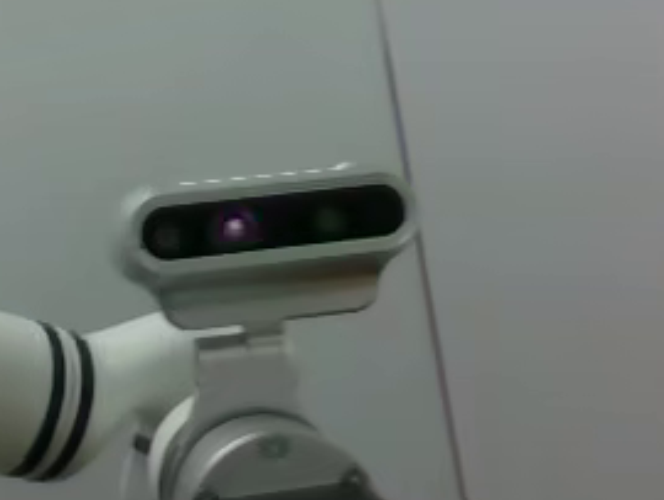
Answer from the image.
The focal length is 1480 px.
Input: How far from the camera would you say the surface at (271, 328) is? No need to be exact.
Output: Its depth is about 52 centimetres.
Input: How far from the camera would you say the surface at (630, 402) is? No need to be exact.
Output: Its depth is about 80 centimetres.
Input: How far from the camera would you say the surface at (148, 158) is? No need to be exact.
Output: Its depth is about 76 centimetres.
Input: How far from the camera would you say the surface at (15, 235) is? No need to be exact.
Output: Its depth is about 75 centimetres.
